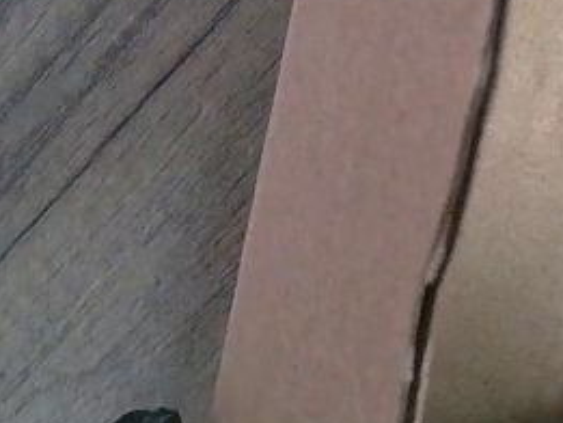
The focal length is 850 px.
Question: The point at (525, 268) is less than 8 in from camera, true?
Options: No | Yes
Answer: Yes

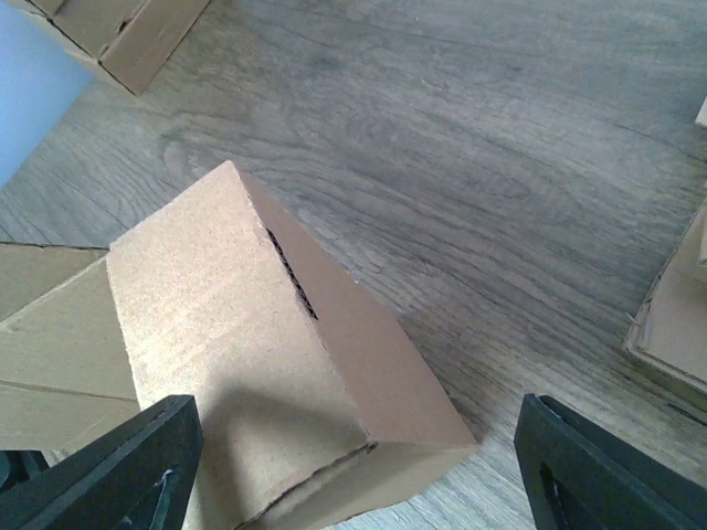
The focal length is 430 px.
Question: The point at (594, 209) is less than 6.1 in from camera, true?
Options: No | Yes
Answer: No

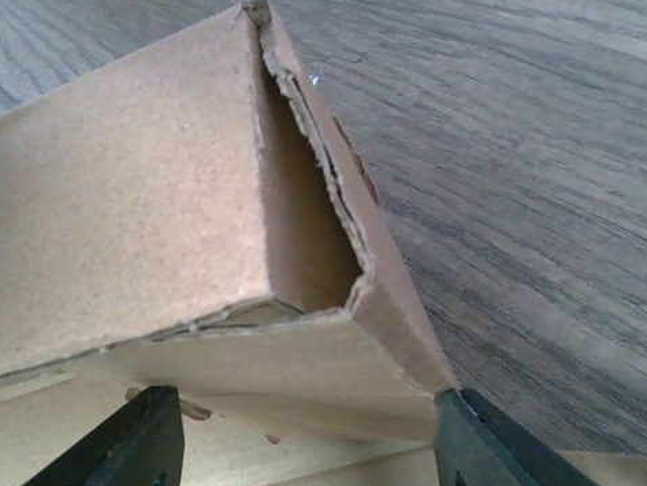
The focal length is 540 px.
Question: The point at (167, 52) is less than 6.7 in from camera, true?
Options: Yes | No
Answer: Yes

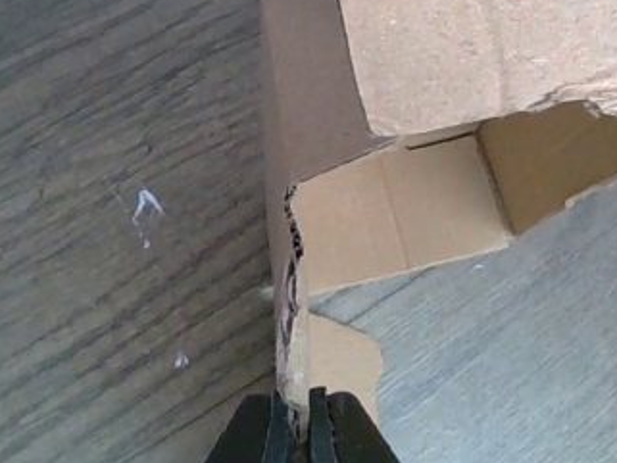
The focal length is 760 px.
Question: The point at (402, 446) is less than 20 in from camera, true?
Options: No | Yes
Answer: Yes

